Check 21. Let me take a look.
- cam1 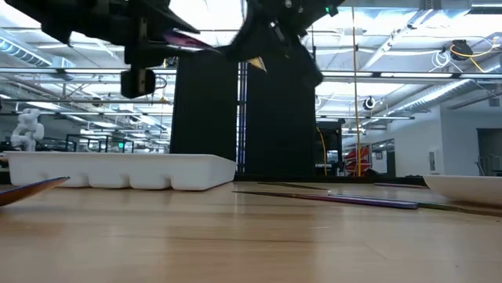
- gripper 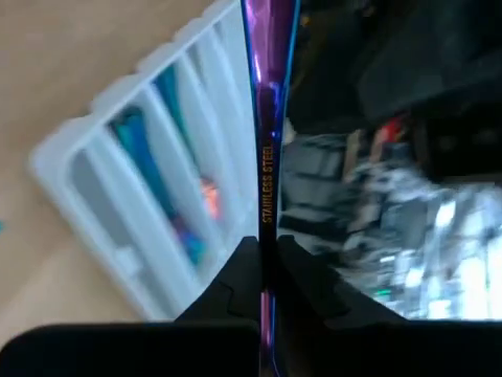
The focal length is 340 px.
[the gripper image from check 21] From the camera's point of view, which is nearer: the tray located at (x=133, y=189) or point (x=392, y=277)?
The tray located at (x=133, y=189)

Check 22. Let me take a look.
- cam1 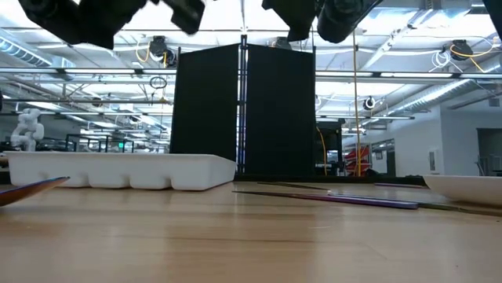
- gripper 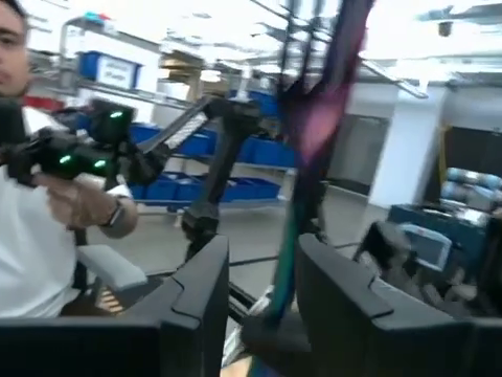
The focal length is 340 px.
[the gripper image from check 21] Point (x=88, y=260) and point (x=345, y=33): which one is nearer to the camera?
Point (x=345, y=33)

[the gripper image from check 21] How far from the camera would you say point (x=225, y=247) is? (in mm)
437 millimetres

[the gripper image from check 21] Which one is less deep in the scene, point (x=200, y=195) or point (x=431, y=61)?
Point (x=431, y=61)

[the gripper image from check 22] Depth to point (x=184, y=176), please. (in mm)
3630 millimetres

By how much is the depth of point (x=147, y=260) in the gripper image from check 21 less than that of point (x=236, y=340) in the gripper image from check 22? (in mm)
180 millimetres

